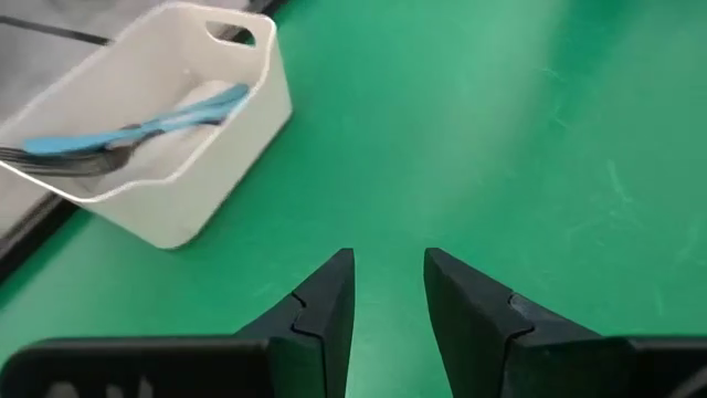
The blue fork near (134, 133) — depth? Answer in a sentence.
The blue fork near (134, 133) sits about 11.5in away.
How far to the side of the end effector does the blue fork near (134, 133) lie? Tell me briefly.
Best guess: 7.6in left.
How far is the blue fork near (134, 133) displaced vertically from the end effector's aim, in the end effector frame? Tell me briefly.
0.4in up.
